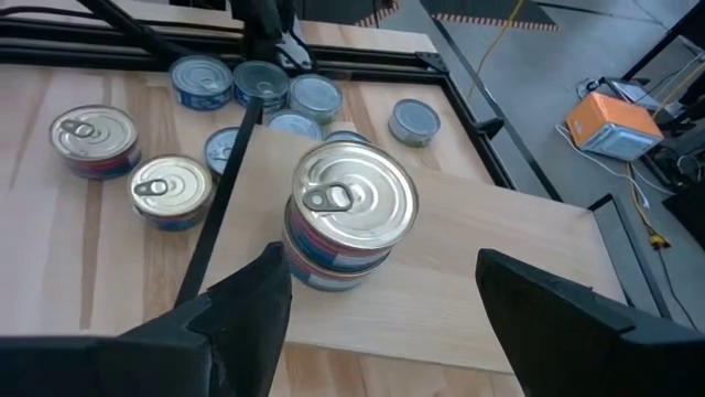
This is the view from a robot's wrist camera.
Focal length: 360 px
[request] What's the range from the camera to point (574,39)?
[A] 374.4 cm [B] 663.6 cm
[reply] A
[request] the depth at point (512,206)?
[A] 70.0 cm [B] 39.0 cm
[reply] B
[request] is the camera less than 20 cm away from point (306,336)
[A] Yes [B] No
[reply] B
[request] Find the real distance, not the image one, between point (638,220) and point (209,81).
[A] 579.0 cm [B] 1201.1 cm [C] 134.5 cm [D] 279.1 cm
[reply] D
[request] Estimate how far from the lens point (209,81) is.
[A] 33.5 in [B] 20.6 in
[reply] B
